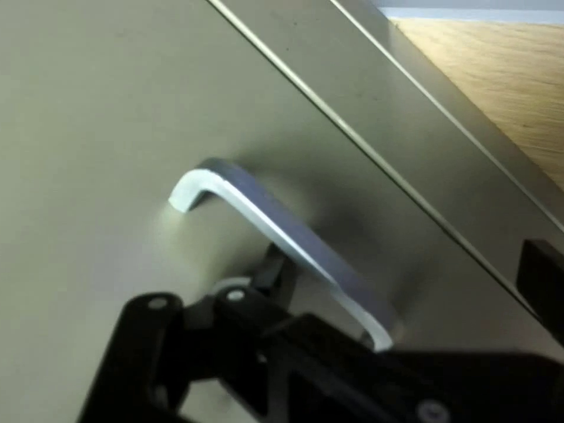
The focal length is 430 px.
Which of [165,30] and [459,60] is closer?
[165,30]

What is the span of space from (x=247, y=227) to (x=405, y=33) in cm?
22.8

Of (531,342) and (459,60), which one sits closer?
(531,342)

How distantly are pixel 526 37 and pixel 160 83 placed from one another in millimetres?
240

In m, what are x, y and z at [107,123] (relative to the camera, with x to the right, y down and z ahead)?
(-0.063, -0.032, 0.161)

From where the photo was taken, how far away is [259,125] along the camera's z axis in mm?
196

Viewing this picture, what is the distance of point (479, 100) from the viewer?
1.017ft

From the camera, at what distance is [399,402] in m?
0.07

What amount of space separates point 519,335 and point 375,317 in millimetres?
129

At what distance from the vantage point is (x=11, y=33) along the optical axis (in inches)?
6.29

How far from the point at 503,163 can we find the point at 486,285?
108 millimetres

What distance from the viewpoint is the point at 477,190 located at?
26.3cm

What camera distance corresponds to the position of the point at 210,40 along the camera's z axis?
20.5 centimetres

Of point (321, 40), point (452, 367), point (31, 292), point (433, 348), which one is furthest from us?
point (321, 40)

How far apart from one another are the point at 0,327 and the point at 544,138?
328 mm

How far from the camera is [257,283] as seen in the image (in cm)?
12.6

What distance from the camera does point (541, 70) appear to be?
27.9cm

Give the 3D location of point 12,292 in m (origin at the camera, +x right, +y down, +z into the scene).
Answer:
(-0.074, 0.023, 0.126)

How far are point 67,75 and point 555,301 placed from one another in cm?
18.3

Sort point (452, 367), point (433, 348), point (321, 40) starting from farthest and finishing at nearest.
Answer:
point (321, 40), point (433, 348), point (452, 367)

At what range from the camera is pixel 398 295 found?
191mm

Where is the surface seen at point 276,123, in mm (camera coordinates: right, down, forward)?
(-2, -41, 202)

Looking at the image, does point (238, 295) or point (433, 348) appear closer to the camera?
point (238, 295)
